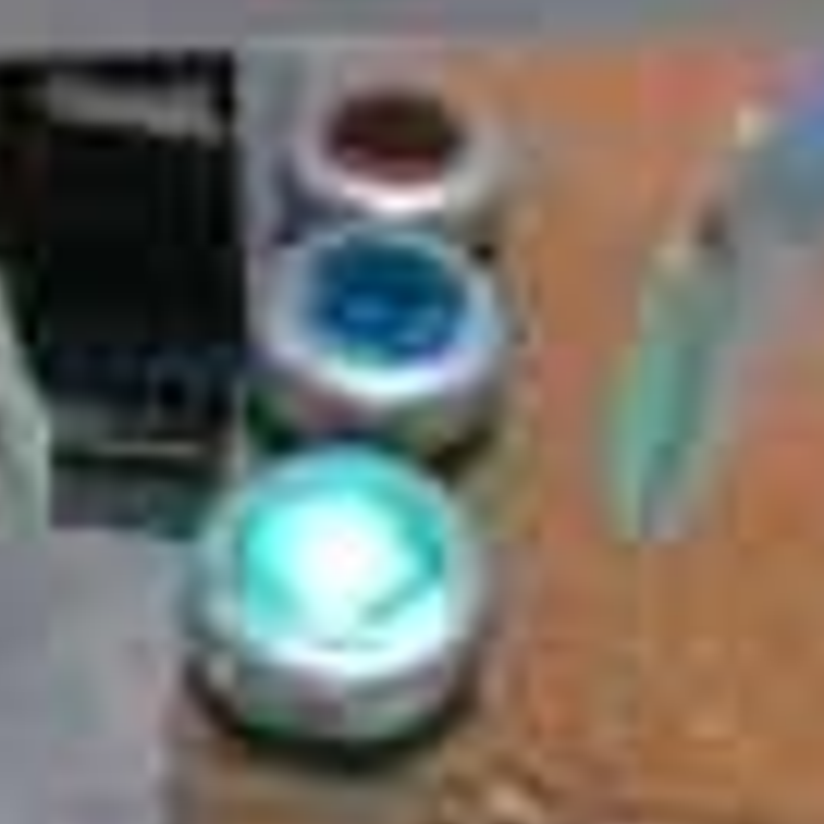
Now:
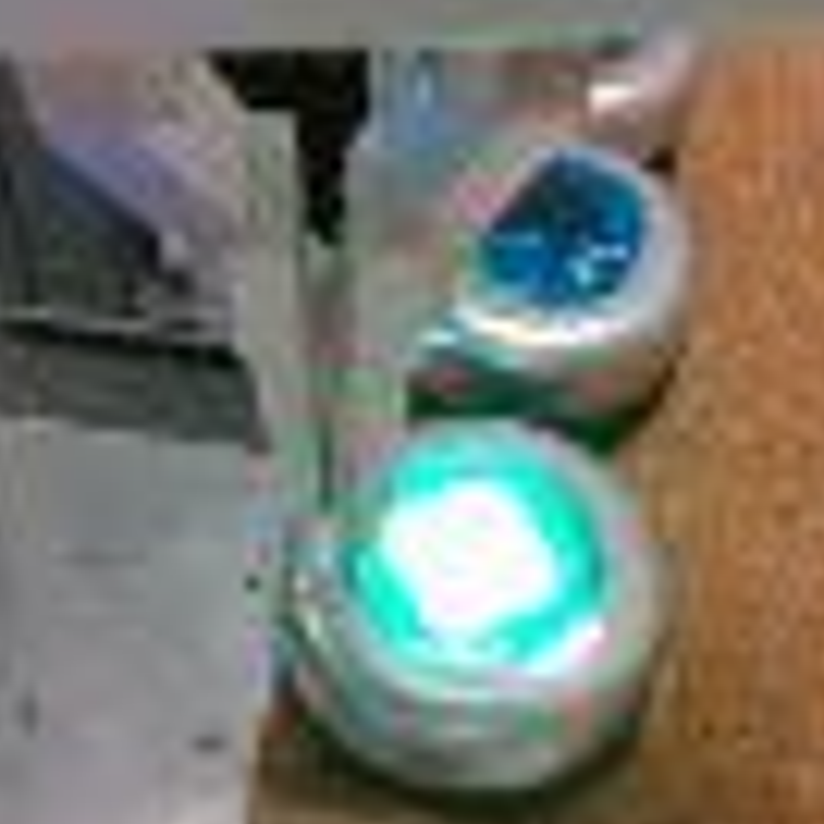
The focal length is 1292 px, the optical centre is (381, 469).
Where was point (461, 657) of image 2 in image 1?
[332, 630]
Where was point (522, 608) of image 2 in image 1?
[378, 591]
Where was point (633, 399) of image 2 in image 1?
[464, 436]
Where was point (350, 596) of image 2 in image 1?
[241, 586]
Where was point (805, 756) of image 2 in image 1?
[605, 710]
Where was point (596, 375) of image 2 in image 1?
[433, 417]
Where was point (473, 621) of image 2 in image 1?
[340, 601]
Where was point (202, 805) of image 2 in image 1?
out of view
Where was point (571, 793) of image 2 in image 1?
[423, 743]
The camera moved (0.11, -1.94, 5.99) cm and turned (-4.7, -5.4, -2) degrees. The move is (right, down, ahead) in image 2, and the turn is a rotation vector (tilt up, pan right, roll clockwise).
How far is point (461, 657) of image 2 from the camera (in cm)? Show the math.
Match in image 1: (332, 630)
Lens distortion: small
Corrected for the turn = (332, 630) rotated by (4.7, 5.4, 2) degrees = (450, 524)
Shift in y = 524 - 657 = -133 px
Pixels from centre = 524 - 469 = 55 px
Depth = (focal length × move down - pixels from centre × move ahead) / shift = (1292 × (-1.94) - 55 × 5.99) / (-133) = (-2506.48 - 329.45) / (-133) = -2835.93 / (-133) = 21.3 cm
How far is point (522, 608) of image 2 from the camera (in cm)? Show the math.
Match in image 1: (378, 591)
Lens distortion: small
Corrected for the turn = (378, 591) rotated by (4.7, 5.4, 2) degrees = (497, 487)
Shift in y = 487 - 608 = -121 px
Pixels from centre = 487 - 469 = 18 px
Depth = (focal length × move down - pixels from centre × move ahead) / shift = (1292 × (-1.94) - 18 × 5.99) / (-121) = (-2506.48 - 107.82) / (-121) = -2614.3 / (-121) = 21.6 cm
